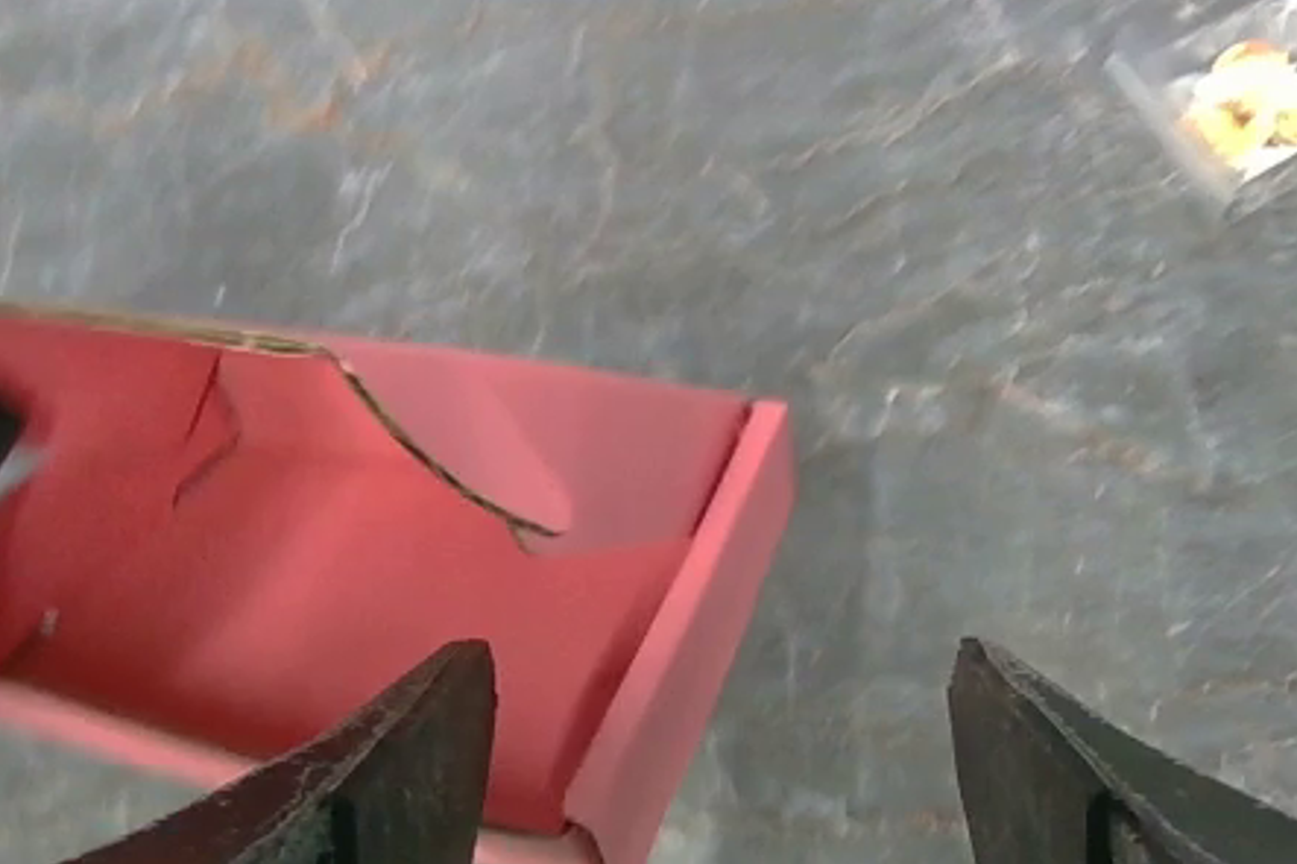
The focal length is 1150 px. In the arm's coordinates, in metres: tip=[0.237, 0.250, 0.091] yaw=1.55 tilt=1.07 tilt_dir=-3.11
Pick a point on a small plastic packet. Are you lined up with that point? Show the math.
Small plastic packet: pixel (1251, 98)
Going straight down, the gripper lands at: (765, 698)
Offset right in the picture ≈ 0.103 m
Offset up in the picture ≈ 0.120 m
Picture right, in the arm's axes = (cos(yaw), sin(yaw)) = (cos(1.55), sin(1.55)) = (0.021, 1.000)
Picture up, in the arm's axes = (-sin(yaw), cos(yaw)) = (-1.000, 0.021)
Move = offset right * picture right + offset up * picture up = 0.103 * (0.021, 1.000) + 0.120 * (-1.000, 0.021) = (-0.118, 0.106) m
Target = tip + move = (0.237, 0.250) + (-0.118, 0.106) = (0.119, 0.356) m
Length of the move = sqrt((-0.118)^2 + 0.106^2) = 0.159 m
Lined up (within 0.02 m)? 0.159 >= 0.02, so no
